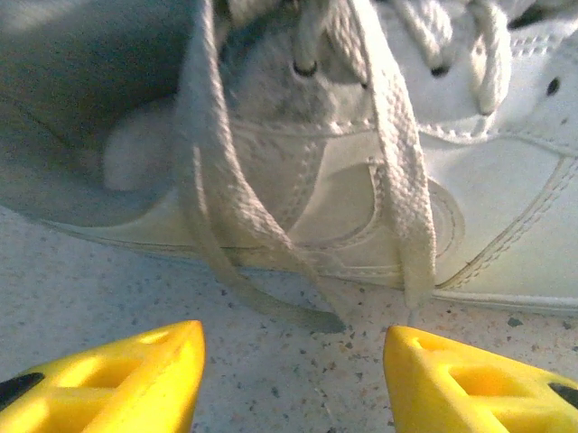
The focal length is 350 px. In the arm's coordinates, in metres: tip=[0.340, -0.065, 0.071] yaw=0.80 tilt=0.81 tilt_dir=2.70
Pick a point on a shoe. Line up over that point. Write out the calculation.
Shoe: pixel (346, 176)
Where the gripper would land: (340, 336)
Offset right in the picture: about 0.020 m
Offset up in the picture: about 0.035 m
Picture right, in the arm's axes = (cos(yaw), sin(yaw)) = (cos(0.80), sin(0.80)) = (0.697, 0.717)
Picture up, in the arm's axes = (-sin(yaw), cos(yaw)) = (-0.717, 0.697)
Move = offset right * picture right + offset up * picture up = 0.020 * (0.697, 0.717) + 0.035 * (-0.717, 0.697) = (-0.011, 0.039) m
Target = tip + move = (0.340, -0.065) + (-0.011, 0.039) = (0.329, -0.026) m
Distance to move = sqrt((-0.011)^2 + 0.039^2) = 0.041 m
Already lined up (within 0.02 m)? 0.041 >= 0.02, so no
